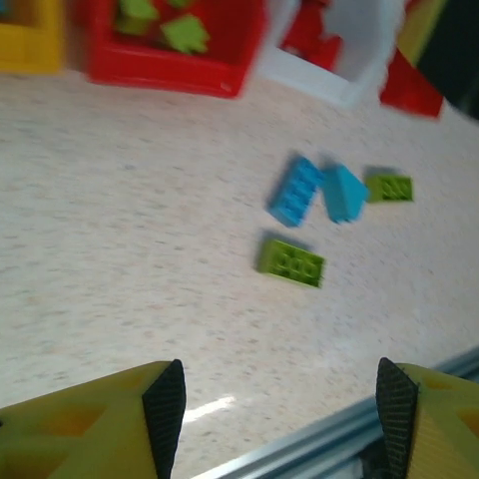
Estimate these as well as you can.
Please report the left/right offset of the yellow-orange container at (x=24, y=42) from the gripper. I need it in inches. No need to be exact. 6 in left, more or less.
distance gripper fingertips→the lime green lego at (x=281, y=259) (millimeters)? Estimated at 266 mm.
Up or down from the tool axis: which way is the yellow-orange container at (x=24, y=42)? You'd move up.
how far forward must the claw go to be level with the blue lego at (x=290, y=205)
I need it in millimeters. 272 mm more.
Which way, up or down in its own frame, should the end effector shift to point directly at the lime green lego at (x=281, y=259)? The gripper should go down.
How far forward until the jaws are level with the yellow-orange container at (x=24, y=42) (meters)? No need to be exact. 0.19 m or so.
